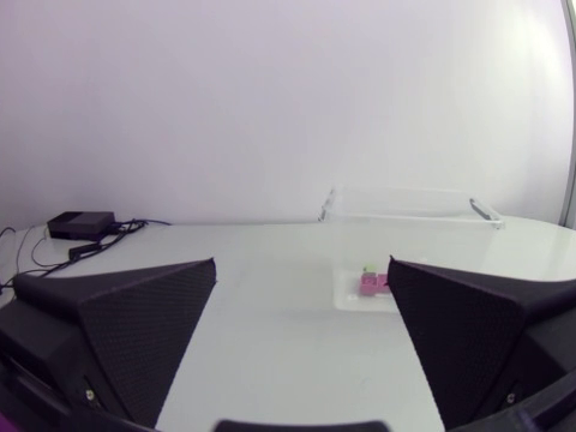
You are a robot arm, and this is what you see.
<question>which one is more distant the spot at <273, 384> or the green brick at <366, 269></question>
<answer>the green brick at <366, 269></answer>
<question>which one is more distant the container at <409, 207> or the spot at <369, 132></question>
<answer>the spot at <369, 132></answer>
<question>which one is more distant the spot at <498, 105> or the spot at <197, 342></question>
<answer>the spot at <498, 105></answer>
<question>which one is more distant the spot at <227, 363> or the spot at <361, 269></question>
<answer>the spot at <361, 269></answer>
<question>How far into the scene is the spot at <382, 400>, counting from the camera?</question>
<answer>25.8 centimeters</answer>
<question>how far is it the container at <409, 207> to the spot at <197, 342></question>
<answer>44.9 centimeters</answer>
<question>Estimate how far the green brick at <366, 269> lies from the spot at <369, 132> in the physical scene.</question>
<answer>49.4 centimeters</answer>
